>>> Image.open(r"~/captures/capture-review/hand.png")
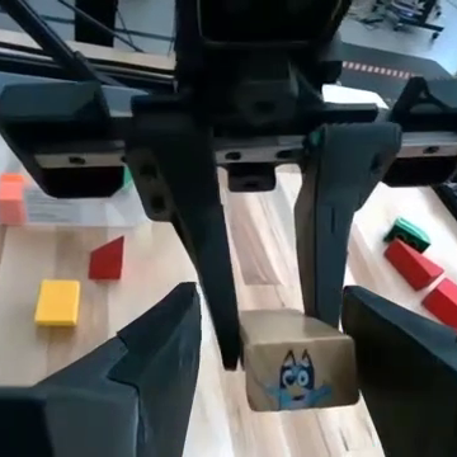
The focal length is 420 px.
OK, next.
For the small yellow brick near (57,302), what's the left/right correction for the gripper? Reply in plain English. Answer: Looks like 15.1 centimetres to the left.
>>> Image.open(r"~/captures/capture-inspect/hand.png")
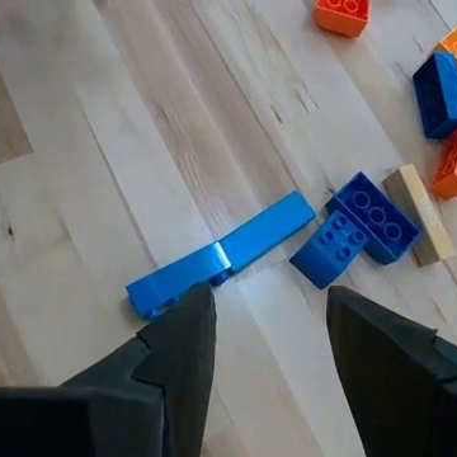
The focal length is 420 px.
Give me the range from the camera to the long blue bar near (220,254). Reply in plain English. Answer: Its depth is about 27.6 centimetres.
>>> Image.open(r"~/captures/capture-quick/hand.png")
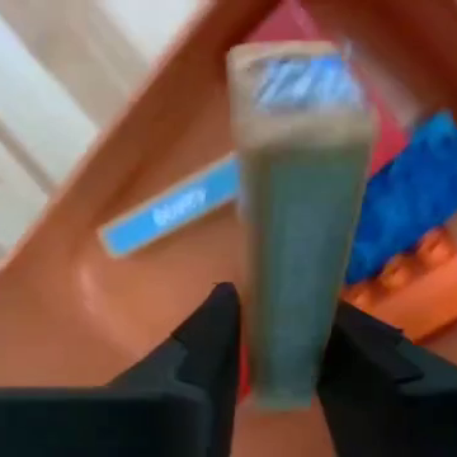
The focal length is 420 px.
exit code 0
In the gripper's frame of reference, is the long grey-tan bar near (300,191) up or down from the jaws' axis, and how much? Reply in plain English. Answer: Looks like 4.2 centimetres up.
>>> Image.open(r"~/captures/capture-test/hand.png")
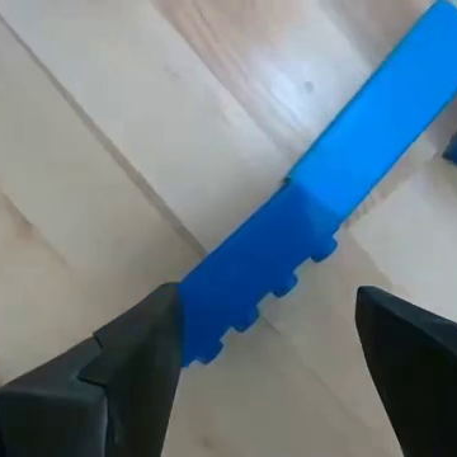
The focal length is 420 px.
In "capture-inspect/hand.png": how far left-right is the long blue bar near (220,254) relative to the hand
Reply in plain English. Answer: 2.1 centimetres to the left, approximately.
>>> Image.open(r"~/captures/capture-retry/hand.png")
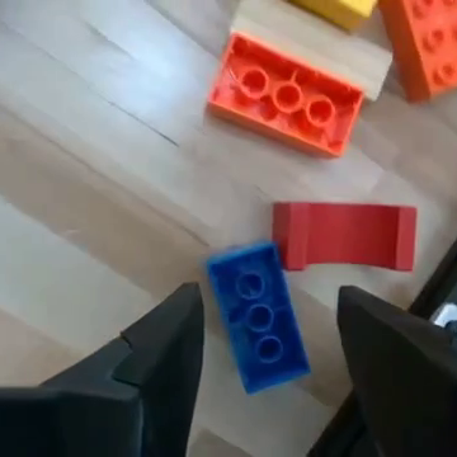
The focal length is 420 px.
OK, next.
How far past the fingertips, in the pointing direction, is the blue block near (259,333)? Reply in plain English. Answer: Close to 6.8 centimetres.
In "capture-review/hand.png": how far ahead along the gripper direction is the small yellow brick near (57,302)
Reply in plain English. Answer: The small yellow brick near (57,302) is 18.8 centimetres ahead.
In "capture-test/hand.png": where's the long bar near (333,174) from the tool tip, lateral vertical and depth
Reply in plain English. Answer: Estimate: 2.1 centimetres to the right, 2.5 centimetres up and 3.6 centimetres forward.
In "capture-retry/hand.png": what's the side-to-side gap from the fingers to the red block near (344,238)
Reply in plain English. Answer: Looks like 4.0 centimetres to the right.
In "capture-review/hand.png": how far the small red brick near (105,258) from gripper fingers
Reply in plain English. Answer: Around 29.1 centimetres to the small red brick near (105,258).
